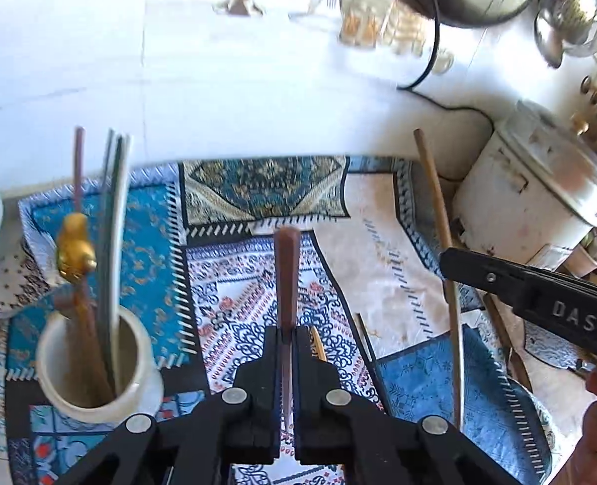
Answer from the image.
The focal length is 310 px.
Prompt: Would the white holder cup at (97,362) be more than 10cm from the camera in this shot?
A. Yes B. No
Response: A

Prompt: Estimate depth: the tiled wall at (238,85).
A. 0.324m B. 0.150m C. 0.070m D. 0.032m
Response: A

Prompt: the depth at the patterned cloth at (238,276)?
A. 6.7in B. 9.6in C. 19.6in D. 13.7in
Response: D

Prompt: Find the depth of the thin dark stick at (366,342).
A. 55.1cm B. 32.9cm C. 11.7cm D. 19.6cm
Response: B

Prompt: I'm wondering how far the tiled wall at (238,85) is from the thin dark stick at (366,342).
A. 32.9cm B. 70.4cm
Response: A

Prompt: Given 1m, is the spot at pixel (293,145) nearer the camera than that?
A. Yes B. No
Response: A

